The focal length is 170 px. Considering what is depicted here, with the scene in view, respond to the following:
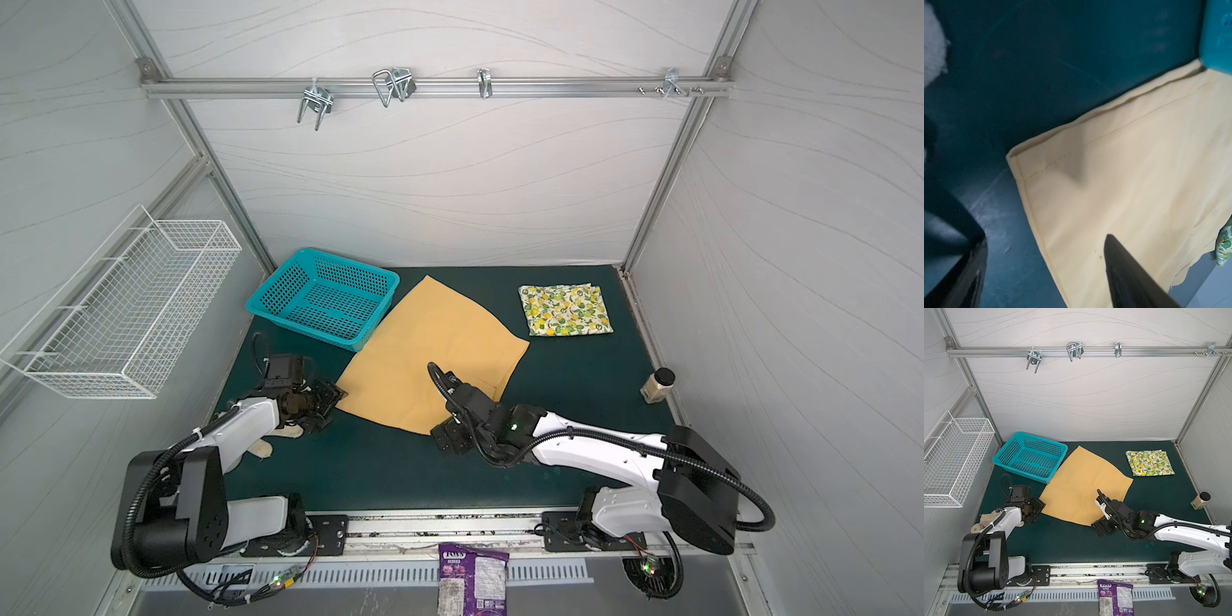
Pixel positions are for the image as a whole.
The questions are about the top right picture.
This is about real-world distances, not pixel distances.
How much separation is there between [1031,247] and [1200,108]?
0.18 metres

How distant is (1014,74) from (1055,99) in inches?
0.92

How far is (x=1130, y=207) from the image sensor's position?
162 mm

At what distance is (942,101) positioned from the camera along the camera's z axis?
0.181 ft

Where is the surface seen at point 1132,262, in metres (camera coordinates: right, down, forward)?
(0.022, 0.043, 0.079)

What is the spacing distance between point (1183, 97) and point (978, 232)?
0.17 meters

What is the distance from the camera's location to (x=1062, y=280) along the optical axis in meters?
0.14

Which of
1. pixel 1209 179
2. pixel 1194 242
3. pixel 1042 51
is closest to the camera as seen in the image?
pixel 1042 51

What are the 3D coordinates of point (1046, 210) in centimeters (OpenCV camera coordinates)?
(-2.0, 3.2, 10.4)

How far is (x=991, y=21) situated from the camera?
2.24 inches

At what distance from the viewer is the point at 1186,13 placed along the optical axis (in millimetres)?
122

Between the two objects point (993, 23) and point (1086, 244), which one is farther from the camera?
point (1086, 244)

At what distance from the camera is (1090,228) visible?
0.14 metres

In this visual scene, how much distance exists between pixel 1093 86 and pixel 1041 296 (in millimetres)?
152

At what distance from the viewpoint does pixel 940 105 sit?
55 millimetres

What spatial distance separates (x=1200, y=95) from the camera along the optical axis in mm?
164

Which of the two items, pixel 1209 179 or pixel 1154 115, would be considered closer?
pixel 1154 115

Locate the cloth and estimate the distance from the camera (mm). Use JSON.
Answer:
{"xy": [1148, 173], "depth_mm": 160}
